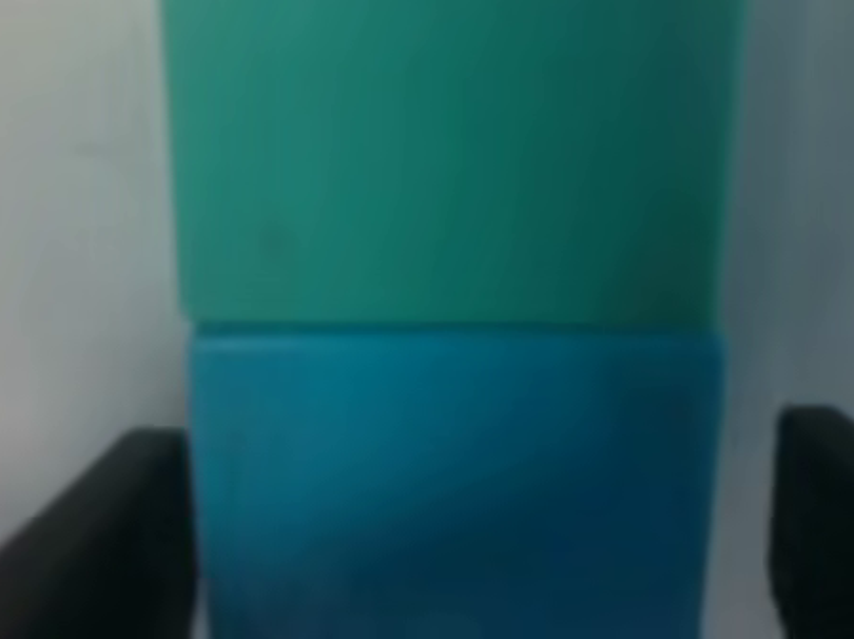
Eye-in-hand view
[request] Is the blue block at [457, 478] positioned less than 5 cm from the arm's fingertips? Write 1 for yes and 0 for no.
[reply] 1
